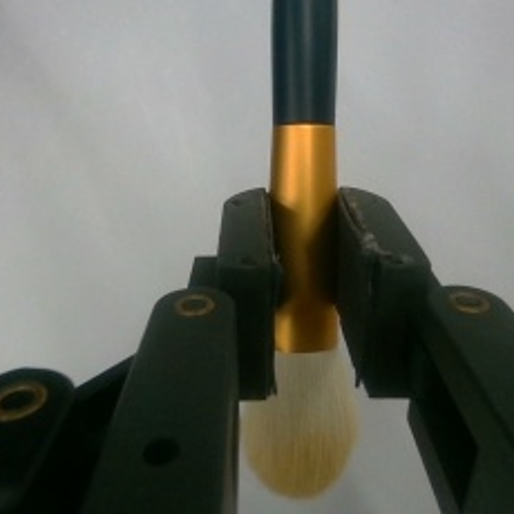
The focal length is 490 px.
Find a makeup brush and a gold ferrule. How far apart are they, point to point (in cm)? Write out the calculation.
Makeup brush: at (298, 427), depth ≈ 9.1 cm
Gold ferrule: at (302, 188), depth ≈ 8.5 cm
Gap across the image ≈ 4.4 cm
Depth gap = 9.1 - 8.5 = 0.6 cm
Distance = sqrt(gap across the image^2 + depth gap^2) = sqrt(4.4^2 + 0.6^2) = 4.4 cm
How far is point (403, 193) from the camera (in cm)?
16.9
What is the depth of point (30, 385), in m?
0.06
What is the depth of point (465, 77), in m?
0.17
